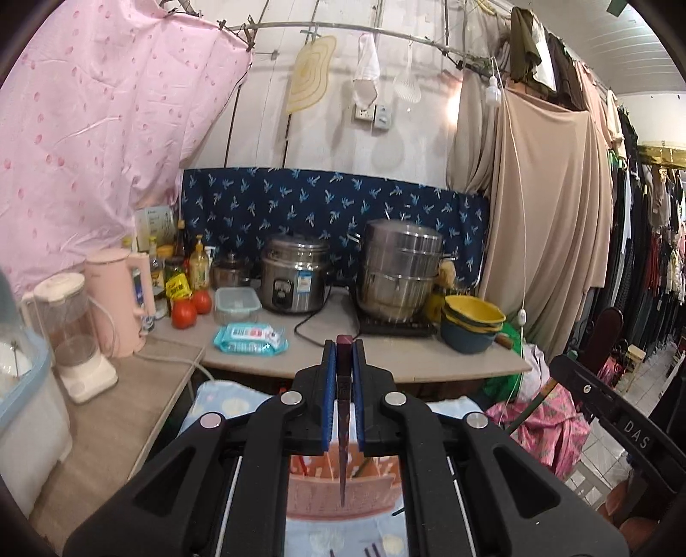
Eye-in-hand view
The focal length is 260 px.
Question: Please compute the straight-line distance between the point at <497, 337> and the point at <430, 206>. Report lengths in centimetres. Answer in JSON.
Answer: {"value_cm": 64.2}

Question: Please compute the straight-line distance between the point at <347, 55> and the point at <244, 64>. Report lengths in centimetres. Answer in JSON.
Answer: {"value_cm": 50.4}

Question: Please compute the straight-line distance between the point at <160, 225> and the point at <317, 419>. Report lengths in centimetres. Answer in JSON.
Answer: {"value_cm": 114.6}

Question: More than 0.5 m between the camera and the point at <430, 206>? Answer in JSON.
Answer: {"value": true}

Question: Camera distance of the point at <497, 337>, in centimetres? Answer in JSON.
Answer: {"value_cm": 90.8}

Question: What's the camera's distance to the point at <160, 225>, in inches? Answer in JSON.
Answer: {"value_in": 35.0}

